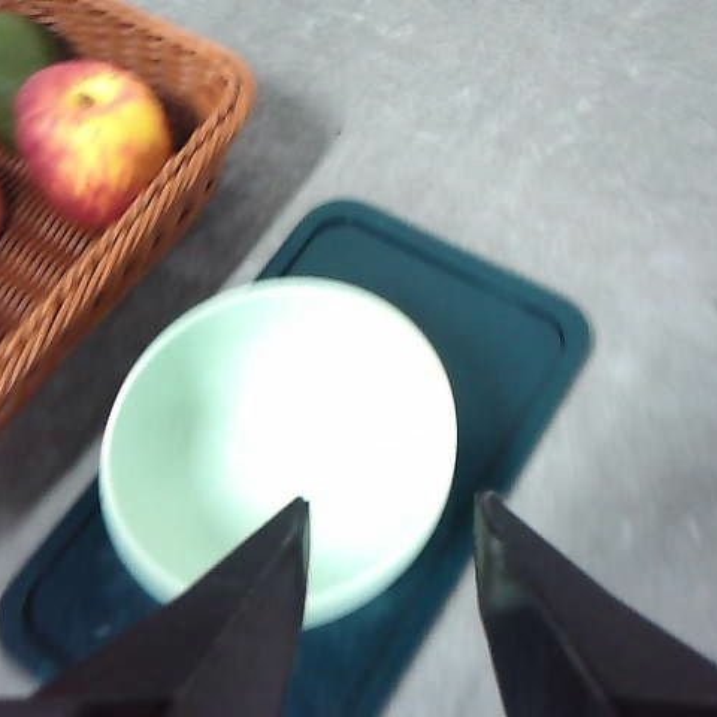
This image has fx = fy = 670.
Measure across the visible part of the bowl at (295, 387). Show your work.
True size ~ 13.3 cm
Edge pixels: (111, 416), (451, 476)
Apparent size = sqrt((451 - 111)**2 + (476 - 416)**2) = 345 px
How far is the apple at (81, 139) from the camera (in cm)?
31.7
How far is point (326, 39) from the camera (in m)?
0.41
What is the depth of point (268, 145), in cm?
38.7
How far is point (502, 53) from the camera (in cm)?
40.1
